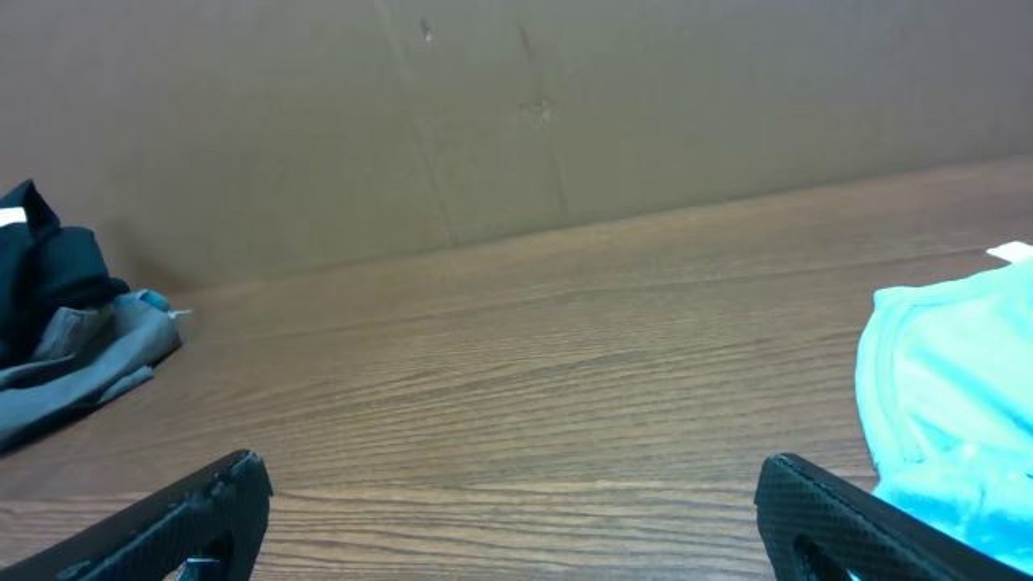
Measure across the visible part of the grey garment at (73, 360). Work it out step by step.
Physical span: about 9.7 cm
Edges: (51, 321), (98, 405)
Span in pixels = sqrt((98 - 51)^2 + (405 - 321)^2) = 96 px
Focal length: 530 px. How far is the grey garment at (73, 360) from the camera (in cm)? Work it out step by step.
Distance = focal length * physical span / span in pixels = 530 * 9.7 / 96 = 53.6 cm
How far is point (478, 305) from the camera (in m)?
0.526
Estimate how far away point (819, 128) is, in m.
0.540
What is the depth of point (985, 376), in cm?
29.5
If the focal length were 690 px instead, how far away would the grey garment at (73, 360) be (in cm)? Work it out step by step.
Distance = focal length * physical span / span in pixels = 690 * 9.7 / 96 = 69.7 cm
